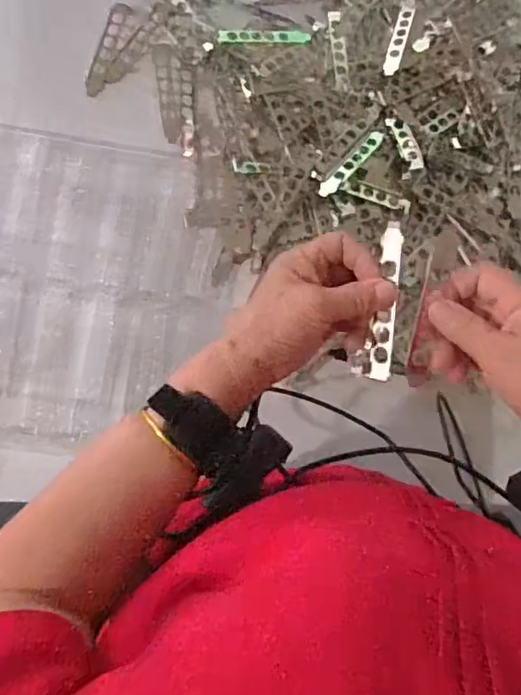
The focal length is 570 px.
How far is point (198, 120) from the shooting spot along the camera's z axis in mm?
674

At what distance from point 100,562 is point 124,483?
48 millimetres

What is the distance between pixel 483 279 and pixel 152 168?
425 millimetres

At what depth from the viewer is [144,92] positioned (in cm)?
67.1

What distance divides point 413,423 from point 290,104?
404 millimetres

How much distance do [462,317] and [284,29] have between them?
0.509 meters

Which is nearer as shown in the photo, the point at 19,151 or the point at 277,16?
the point at 19,151

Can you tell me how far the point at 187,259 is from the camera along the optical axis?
667 millimetres

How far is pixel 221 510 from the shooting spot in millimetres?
406

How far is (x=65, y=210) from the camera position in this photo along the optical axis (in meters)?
0.644

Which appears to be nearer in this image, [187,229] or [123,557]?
[123,557]

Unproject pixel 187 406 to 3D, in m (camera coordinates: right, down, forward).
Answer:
(-0.050, 0.040, 0.393)

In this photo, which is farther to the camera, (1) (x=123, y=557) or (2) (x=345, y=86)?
(2) (x=345, y=86)

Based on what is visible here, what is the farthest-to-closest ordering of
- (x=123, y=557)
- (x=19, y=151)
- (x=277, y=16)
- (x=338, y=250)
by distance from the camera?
(x=277, y=16), (x=19, y=151), (x=338, y=250), (x=123, y=557)

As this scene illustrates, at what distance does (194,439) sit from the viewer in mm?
393

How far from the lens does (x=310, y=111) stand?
2.168 ft

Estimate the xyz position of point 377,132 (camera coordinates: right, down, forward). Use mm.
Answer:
(142, -261, 673)

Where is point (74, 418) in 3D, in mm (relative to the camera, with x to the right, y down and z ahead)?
(-210, 80, 651)

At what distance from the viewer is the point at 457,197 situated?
2.232 feet

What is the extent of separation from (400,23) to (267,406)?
1.650 feet

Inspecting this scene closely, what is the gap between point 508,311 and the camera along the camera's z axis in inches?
15.05

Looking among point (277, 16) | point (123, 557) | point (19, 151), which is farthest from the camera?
point (277, 16)

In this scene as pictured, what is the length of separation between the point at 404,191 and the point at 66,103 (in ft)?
1.353
